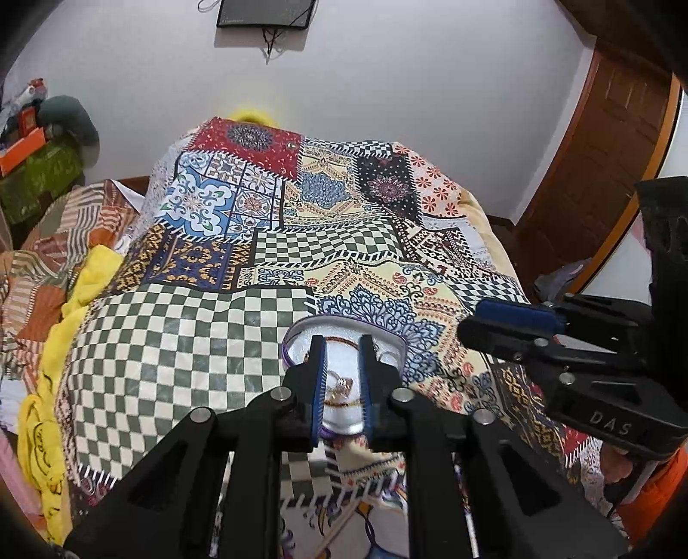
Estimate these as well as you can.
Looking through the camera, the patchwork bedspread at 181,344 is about 19 cm away.
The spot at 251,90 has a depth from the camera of 95 cm.
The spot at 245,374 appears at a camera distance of 19 cm.
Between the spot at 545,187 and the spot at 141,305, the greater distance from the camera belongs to the spot at 545,187.
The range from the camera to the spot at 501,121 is 127 cm.
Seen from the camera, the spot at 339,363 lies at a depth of 20 cm.
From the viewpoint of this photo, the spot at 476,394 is 20 cm away.
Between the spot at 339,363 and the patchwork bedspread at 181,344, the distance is 13 cm.
